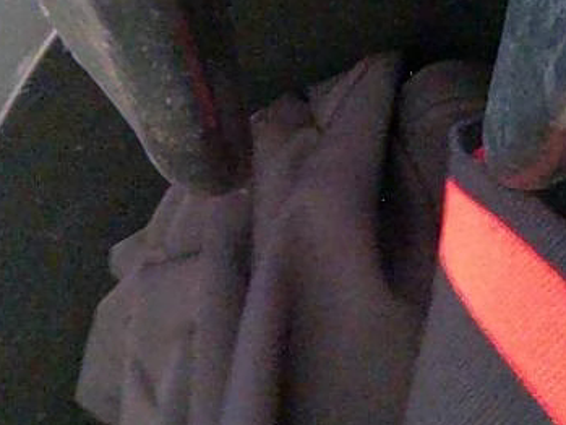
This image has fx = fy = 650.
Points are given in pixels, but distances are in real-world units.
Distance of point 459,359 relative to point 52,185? 0.224 m
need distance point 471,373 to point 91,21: 0.071 m
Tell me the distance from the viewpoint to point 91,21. 0.064 m
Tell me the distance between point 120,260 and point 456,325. 0.218 m
